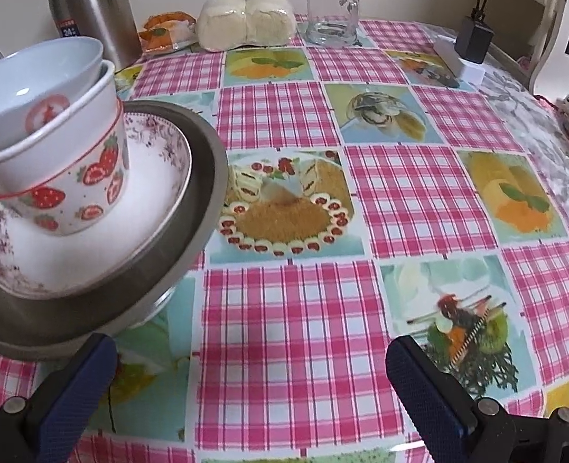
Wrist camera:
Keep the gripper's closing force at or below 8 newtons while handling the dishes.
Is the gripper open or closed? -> Open
Depth to the metal plate at pixel 83,318, please. [centimetres] -> 14.4 centimeters
Distance of the charger at pixel 472,39 from the lens? [centimetres] -> 36.2 centimeters
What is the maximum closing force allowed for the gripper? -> 8 newtons
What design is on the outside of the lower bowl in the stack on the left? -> Red strawberries
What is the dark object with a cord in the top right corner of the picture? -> It is a black plug in a white power strip.
How far from the camera would you say the point at 327,208 is? [centimetres] -> 26.0 centimeters
